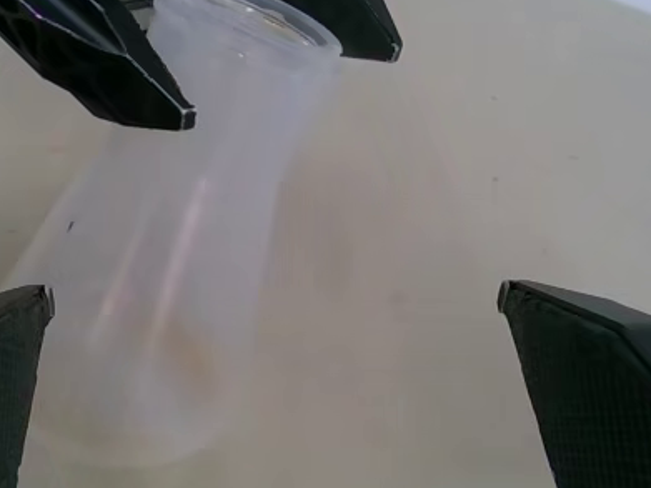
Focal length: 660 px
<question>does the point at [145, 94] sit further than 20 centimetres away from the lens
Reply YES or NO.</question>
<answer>NO</answer>
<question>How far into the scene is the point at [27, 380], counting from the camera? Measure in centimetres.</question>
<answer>8.6 centimetres</answer>
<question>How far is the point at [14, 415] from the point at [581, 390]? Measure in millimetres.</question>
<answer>71 millimetres</answer>
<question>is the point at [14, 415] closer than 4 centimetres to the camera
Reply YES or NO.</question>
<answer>NO</answer>
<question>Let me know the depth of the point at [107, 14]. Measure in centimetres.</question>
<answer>14.0 centimetres</answer>
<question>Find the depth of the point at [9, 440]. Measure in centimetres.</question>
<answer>7.9 centimetres</answer>
